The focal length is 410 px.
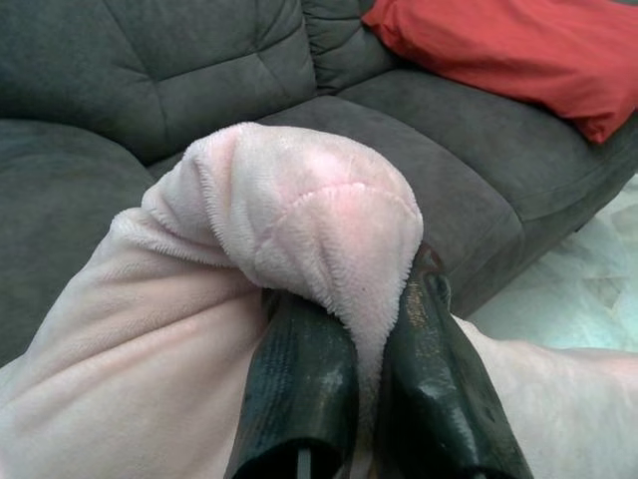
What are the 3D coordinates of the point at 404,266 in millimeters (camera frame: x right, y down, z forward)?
(13, 5, 66)

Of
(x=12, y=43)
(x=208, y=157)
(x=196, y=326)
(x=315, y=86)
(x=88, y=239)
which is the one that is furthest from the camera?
(x=315, y=86)

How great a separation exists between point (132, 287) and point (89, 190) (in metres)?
0.456

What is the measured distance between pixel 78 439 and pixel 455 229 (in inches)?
23.32

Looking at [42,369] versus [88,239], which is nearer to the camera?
[42,369]

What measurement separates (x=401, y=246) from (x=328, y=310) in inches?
0.63

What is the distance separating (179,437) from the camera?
9.3 cm

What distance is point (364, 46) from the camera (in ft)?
3.156

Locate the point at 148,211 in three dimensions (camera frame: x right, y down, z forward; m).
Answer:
(-0.046, -0.006, 0.106)

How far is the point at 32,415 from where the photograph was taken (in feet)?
0.300

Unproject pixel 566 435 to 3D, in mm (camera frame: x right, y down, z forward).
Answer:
(80, 67, 131)

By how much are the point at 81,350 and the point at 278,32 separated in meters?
0.881

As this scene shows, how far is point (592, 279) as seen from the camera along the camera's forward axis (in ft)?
3.569

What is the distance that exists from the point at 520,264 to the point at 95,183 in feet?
2.409

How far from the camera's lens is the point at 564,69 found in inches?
31.47

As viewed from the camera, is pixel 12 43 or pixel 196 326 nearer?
pixel 196 326

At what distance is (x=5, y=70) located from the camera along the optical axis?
1.935ft

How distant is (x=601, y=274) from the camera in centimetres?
110.0

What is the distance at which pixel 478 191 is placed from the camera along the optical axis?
681mm

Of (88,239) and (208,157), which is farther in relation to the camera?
(88,239)

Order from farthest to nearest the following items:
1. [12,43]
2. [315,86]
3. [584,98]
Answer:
[315,86], [584,98], [12,43]

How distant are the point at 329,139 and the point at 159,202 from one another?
0.050 m

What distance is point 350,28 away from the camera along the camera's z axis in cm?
93.9
